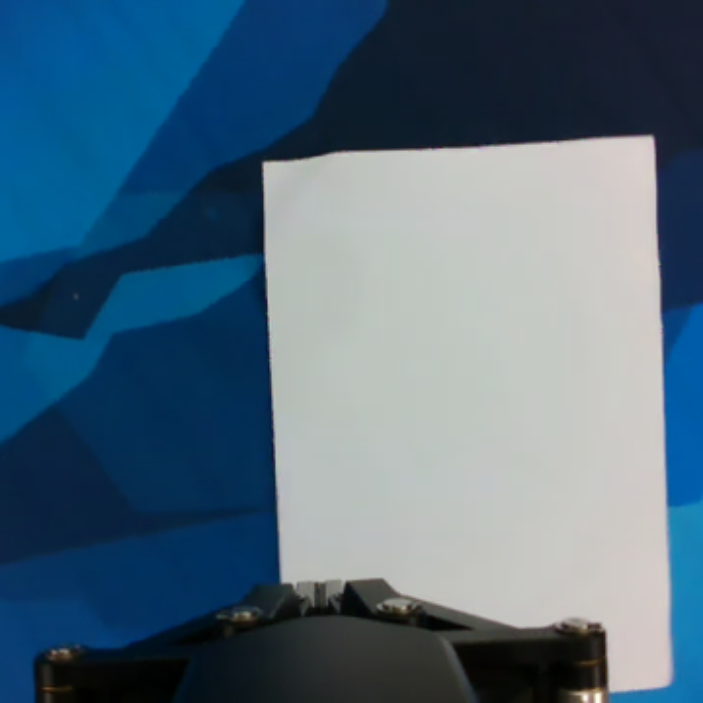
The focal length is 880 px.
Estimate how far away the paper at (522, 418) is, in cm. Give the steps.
Physical span ≈ 20.9 cm
Endpoints: (276, 427), (662, 413)
Span in pixels = √((662 - 276)² + (427 - 413)²) = 386 px
Distance = focal length · physical span / span in pixels = 880 · 20.9 / 386 = 47.6 cm
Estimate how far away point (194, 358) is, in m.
0.466
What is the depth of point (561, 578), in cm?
48.1
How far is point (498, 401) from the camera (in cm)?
47.4
